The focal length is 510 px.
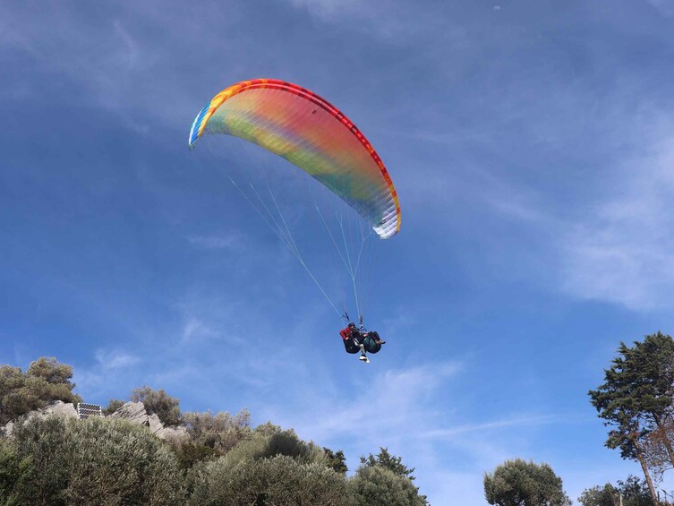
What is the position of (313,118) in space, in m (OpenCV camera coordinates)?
(-0.91, -5.24, 19.78)

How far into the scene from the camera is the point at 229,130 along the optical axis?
2010 centimetres

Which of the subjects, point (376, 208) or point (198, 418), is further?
point (198, 418)

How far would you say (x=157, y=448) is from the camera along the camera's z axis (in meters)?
19.9

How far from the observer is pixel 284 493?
19.5 meters

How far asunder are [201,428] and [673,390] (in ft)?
140

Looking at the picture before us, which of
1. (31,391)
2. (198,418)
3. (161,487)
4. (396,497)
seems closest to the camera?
(161,487)

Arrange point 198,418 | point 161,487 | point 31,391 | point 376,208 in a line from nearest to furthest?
point 161,487
point 376,208
point 31,391
point 198,418

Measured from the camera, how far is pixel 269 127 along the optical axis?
20400mm

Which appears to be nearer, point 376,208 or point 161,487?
point 161,487

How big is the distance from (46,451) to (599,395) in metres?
50.0

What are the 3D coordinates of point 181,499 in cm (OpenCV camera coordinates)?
(-584, 920, 1907)

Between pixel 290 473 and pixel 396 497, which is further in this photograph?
pixel 396 497

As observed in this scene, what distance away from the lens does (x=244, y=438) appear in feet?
138

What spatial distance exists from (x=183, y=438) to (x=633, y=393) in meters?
41.1

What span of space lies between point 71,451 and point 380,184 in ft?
49.0

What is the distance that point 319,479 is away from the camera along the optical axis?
20481 mm

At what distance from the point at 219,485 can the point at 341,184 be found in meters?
13.2

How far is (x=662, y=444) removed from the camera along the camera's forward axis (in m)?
38.7

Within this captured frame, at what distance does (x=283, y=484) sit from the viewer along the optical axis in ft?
64.8

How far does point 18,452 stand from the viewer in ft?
56.7

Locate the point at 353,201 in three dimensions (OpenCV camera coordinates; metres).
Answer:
(0.69, -2.21, 21.81)

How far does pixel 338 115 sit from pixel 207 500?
16080mm
